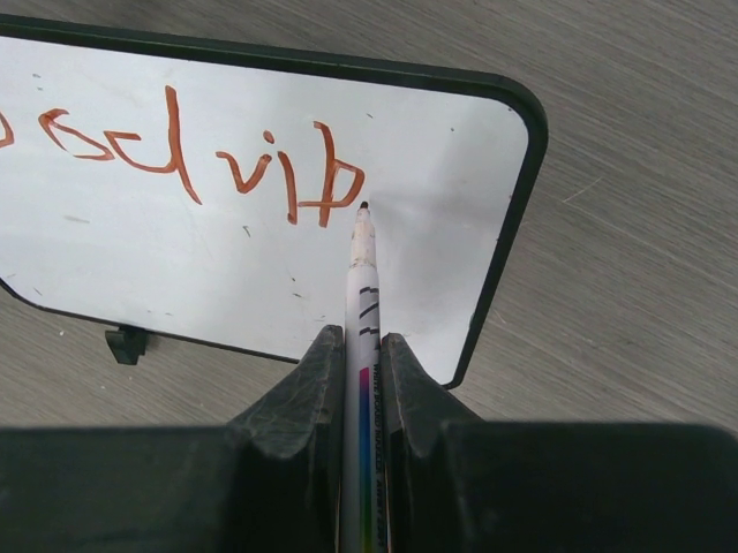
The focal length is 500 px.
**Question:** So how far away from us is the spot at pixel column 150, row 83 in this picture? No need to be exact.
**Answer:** It's roughly 0.17 m from the lens.

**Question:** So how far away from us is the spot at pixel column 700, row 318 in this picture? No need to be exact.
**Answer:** It's roughly 0.31 m from the lens.

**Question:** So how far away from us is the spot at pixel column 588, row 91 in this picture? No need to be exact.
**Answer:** It's roughly 0.31 m from the lens.

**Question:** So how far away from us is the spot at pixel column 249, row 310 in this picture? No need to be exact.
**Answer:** It's roughly 0.28 m from the lens.

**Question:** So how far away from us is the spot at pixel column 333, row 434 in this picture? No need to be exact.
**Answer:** It's roughly 0.10 m from the lens.

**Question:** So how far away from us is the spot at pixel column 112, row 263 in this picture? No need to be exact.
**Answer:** It's roughly 0.27 m from the lens.

